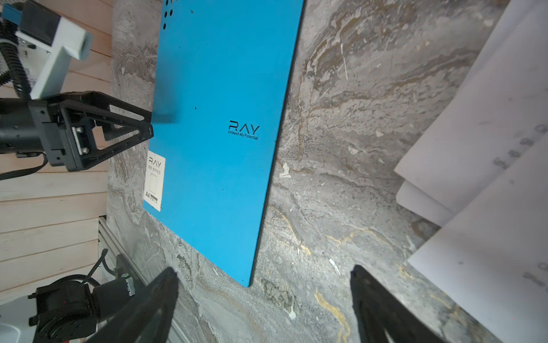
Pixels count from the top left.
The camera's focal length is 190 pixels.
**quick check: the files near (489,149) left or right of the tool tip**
right

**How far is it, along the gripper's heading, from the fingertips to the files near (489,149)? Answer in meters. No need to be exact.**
0.03 m

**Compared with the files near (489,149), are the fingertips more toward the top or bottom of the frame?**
bottom

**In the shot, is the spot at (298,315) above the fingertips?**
no

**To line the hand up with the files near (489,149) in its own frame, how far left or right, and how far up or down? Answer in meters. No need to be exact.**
0.12 m right / 0.05 m up

